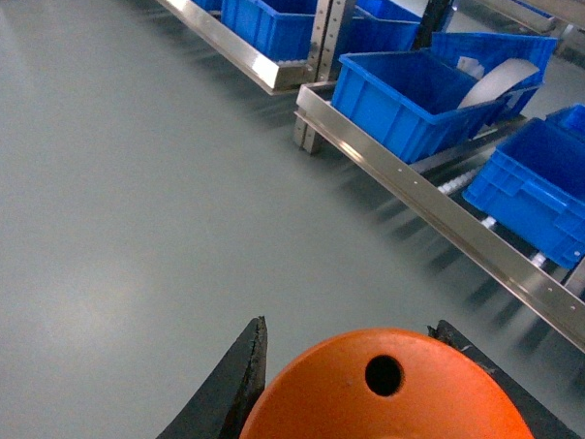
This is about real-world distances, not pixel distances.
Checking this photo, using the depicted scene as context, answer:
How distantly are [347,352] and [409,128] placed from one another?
1.073m

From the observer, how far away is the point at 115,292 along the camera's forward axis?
1102mm

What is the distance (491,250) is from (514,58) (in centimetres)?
72.6

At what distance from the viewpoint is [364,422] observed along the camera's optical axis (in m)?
0.061

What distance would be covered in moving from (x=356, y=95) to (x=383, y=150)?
7.20 inches

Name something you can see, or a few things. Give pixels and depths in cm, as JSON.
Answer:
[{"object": "orange cap", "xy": [388, 397], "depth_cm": 6.2}]

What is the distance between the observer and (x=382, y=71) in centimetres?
131.5

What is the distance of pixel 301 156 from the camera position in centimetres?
165.2

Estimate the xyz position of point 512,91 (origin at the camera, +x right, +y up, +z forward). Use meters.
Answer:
(0.794, 0.462, 1.394)

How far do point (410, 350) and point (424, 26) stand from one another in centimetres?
194.2

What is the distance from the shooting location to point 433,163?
115.1 centimetres

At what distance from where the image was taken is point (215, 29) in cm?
154.4

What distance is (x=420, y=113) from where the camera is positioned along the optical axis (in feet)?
3.316

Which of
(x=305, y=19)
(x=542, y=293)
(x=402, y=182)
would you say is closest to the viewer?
(x=542, y=293)

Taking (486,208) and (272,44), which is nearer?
(486,208)

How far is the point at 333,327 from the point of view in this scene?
113.1 centimetres

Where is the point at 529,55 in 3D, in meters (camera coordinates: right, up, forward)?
(0.846, 0.587, 1.385)

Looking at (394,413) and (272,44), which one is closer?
(394,413)
